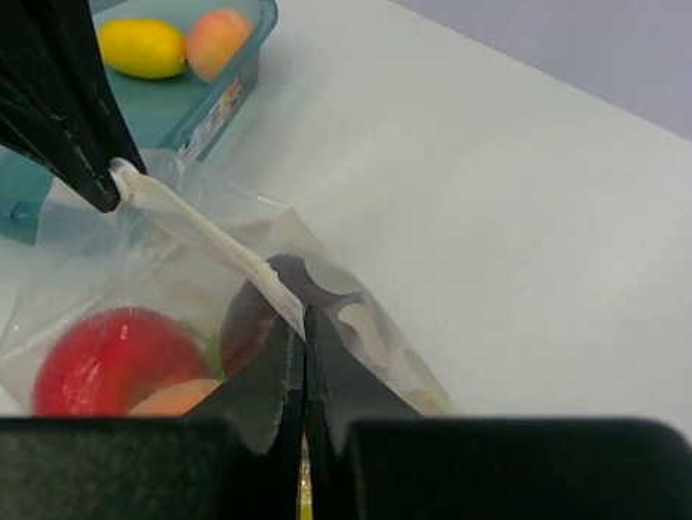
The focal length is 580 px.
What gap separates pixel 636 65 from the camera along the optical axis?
0.560 metres

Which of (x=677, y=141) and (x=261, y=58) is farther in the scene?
(x=261, y=58)

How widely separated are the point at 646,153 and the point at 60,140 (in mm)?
528

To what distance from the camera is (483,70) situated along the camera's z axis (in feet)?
2.107

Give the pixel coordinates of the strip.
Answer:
(209, 228)

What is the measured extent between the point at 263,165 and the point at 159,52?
0.585 feet

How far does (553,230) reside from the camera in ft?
1.621

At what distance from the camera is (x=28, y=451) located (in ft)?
0.105

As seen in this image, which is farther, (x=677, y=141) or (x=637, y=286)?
(x=677, y=141)

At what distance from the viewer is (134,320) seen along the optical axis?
0.247m

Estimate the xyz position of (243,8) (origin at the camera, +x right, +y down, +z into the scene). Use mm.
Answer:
(-108, -265, 596)

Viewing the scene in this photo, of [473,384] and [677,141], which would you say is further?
[677,141]

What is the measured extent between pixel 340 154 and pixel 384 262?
0.137 m

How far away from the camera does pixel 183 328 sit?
0.243 meters

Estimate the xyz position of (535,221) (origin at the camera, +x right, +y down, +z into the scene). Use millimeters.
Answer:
(160, -33, 500)

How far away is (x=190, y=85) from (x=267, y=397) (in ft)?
1.943

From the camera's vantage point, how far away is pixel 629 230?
49.4 centimetres

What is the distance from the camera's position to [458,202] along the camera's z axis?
20.25 inches
